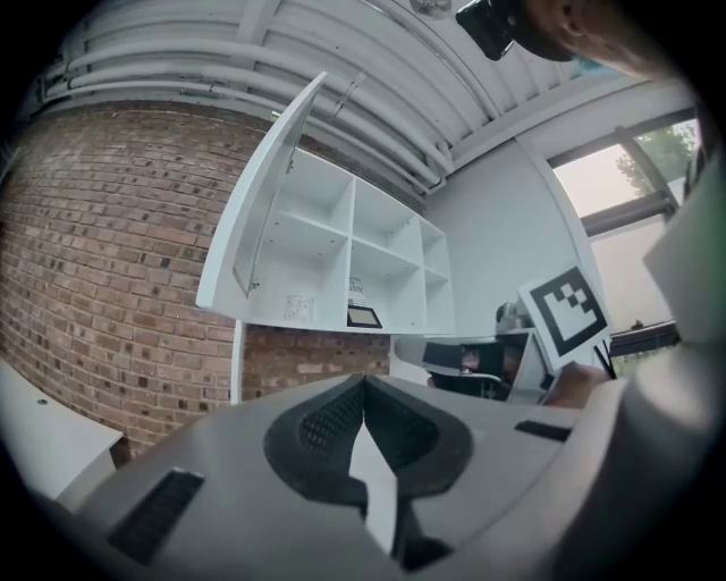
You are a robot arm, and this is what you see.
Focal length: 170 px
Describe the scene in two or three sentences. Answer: A gripper with dark, textured fingers is in the foreground, facing a wall-mounted shelving unit with one door open. The shelves are mostly empty, apart from a small dark-framed item and some paper near the bottom. There is a brick wall to the left, pipes along the ceiling and a window to the right.
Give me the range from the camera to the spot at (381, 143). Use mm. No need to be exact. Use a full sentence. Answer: The estimated depth of the spot at (381, 143) from the camera is 988 mm.
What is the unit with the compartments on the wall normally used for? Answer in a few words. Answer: Storing or displaying things
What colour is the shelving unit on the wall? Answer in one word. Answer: White
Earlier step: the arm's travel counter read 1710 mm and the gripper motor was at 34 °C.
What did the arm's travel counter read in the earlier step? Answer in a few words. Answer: 1710 mm
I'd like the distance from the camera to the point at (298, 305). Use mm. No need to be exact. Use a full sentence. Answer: The camera sees the point at (298, 305) at a depth of 672 mm.
